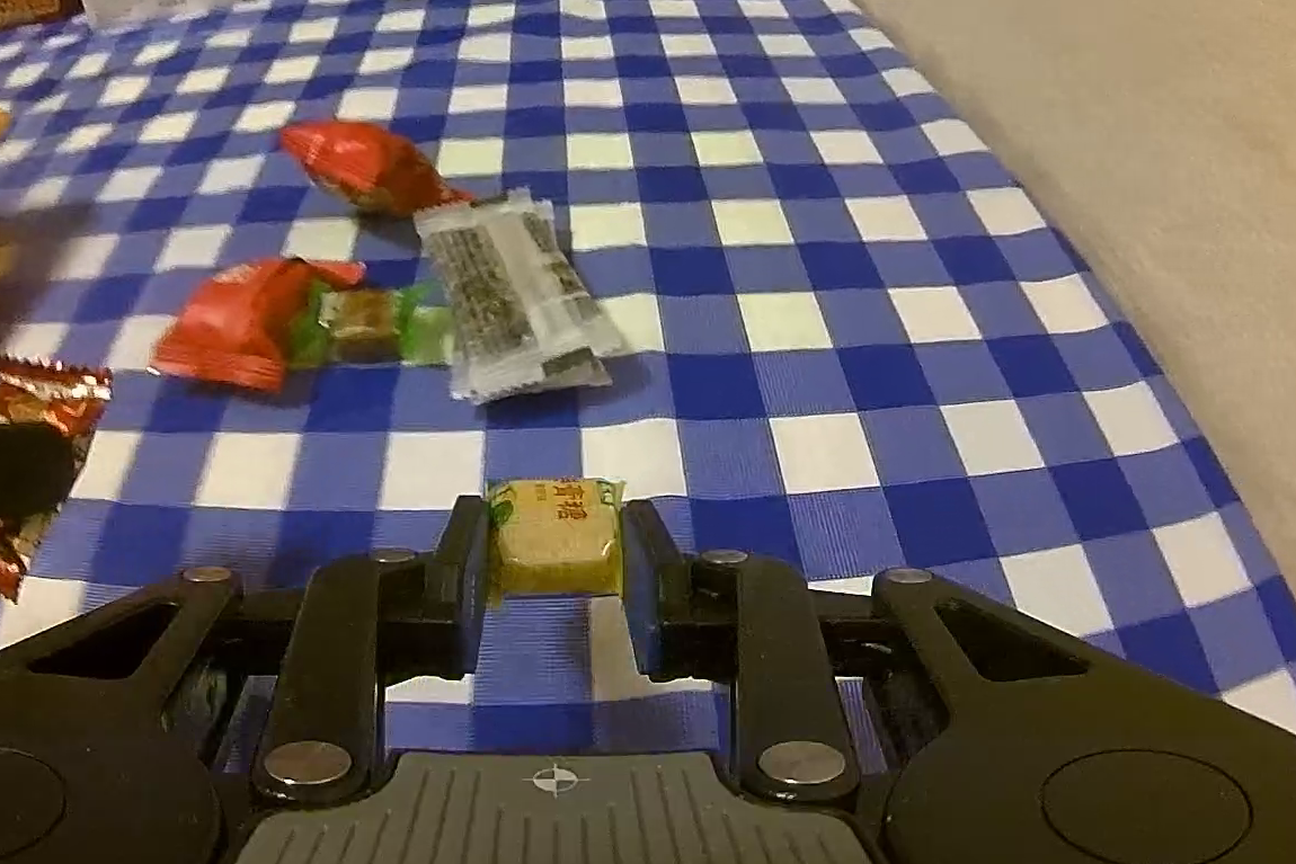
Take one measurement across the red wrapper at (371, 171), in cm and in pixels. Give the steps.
True size ≈ 2.9 cm
Endpoints: (354, 203), (393, 134)
Apparent size = √((393 - 354)² + (203 - 134)²) = 79 px
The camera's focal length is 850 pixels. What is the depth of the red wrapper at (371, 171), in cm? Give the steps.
Distance = focal length · true size / apparent size = 850 · 2.9 / 79 = 31.2 cm
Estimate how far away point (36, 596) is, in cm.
19.5
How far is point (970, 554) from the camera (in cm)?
19.7
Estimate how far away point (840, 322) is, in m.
0.267
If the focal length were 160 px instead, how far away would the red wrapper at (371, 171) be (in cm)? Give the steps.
Distance = focal length · true size / apparent size = 160 · 2.9 / 79 = 5.9 cm
